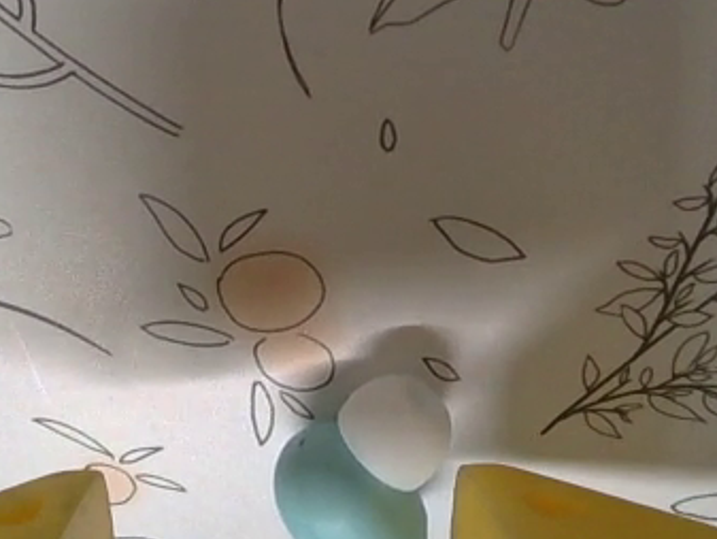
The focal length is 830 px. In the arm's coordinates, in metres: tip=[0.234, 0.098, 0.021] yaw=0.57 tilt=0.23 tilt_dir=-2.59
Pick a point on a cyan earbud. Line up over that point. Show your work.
Cyan earbud: at (352, 505)
Spot straight below the gripper: (287, 489)
Error right in the image ~ 0.008 m
Error up in the image ~ 0.000 m
Image right, in the arm's axes = (cos(yaw), sin(yaw)) = (cos(0.57), sin(0.57)) = (0.842, 0.540)
Image up, in the arm's axes = (-sin(yaw), cos(yaw)) = (-0.540, 0.842)
Move = error right * image right + error up * image up = 0.008 * (0.842, 0.540) + 0.000 * (-0.540, 0.842) = (0.007, 0.004) m
Target = tip + move = (0.234, 0.098) + (0.007, 0.004) = (0.241, 0.102) m
Distance to move = sqrt(0.007**2 + 0.004**2) = 0.008 m
Already lined up (within 0.02 m)? 0.008 < 0.02, so yes
